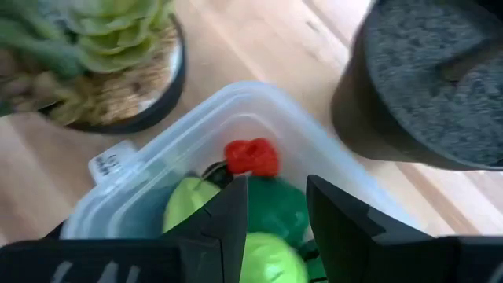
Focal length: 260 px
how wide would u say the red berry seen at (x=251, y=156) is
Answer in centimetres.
About 2.2 cm across.
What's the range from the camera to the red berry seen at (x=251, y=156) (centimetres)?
I'd estimate 16.5 cm.
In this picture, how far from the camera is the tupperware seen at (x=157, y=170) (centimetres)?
Depth: 12.8 cm.
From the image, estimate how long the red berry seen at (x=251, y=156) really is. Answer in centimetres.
3.5 cm, roughly.
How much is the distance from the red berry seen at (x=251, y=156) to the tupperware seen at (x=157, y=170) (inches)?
Roughly 2.3 in.
